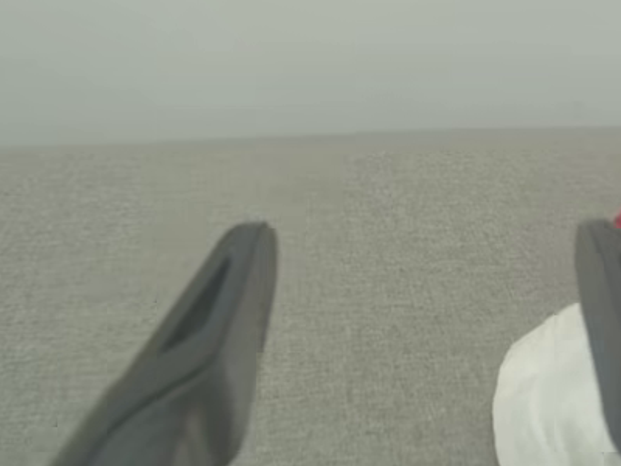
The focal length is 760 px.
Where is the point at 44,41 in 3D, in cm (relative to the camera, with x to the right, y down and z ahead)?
(-19.3, -14.2, 59.1)

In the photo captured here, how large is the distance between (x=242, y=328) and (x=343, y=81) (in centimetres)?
54.1

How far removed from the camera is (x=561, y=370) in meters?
0.230

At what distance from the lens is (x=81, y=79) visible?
607 mm

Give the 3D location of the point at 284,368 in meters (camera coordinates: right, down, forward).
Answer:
(-0.008, 0.048, 0.278)

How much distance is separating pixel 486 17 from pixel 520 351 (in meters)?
0.406

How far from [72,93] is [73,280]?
0.319 metres

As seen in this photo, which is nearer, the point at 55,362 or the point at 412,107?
the point at 55,362

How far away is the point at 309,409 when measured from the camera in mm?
261

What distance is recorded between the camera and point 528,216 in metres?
0.356

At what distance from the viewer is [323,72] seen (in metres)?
0.609

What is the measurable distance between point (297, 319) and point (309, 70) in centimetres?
34.7

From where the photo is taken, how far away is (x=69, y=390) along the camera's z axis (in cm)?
27.8

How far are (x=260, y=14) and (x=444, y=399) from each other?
40.1 centimetres

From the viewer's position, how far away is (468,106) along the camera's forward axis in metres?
0.630

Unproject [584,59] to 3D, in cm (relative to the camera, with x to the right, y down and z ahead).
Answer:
(23.0, -14.7, 60.9)

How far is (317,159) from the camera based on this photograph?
424 millimetres

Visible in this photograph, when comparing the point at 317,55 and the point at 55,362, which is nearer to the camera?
the point at 55,362

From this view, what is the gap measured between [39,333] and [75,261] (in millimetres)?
47

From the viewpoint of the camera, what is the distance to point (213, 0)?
577mm

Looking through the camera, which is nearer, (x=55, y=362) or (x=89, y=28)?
(x=55, y=362)
